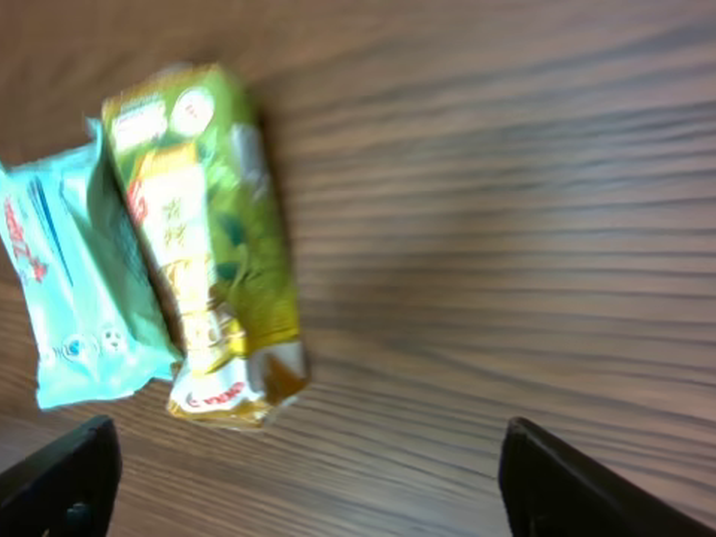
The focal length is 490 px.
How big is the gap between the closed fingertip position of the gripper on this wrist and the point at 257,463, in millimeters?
140

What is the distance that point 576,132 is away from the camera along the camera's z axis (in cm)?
17.8

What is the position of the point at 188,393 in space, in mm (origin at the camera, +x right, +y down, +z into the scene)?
(-61, 45, 170)

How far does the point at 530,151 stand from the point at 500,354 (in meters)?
0.076

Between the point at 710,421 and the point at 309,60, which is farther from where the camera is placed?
the point at 309,60

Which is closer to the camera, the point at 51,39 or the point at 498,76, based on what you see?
the point at 498,76

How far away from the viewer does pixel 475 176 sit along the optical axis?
0.614 ft

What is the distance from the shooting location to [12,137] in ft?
0.798

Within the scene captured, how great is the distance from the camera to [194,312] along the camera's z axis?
0.533ft

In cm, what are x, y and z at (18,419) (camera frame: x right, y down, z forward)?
(-19.3, 8.7, 25.5)

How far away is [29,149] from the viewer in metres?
0.241

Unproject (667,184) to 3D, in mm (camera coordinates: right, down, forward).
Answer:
(103, -28, 173)

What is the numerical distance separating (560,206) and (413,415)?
9.7 centimetres

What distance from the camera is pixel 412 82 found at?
191mm

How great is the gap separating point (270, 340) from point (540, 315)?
4.00 inches

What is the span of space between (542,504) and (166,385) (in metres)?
0.192

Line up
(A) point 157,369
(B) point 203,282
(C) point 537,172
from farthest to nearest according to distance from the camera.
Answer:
(A) point 157,369 → (C) point 537,172 → (B) point 203,282

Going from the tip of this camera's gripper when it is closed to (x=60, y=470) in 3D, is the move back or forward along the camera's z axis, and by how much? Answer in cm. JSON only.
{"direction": "back", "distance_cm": 2.4}

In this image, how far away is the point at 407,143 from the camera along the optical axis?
192 millimetres

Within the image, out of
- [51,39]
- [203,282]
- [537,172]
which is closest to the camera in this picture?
[203,282]

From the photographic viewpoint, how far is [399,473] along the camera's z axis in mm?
202

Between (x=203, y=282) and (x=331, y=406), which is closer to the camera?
(x=203, y=282)

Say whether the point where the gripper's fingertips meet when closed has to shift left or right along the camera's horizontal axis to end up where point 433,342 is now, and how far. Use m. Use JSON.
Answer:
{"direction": "right", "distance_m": 0.039}

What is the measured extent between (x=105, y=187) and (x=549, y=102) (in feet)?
0.600

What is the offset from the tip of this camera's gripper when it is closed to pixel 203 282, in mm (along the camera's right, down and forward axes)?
(-43, -30, 67)

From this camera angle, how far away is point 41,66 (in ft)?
0.773

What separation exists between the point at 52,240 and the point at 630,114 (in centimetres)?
23.1
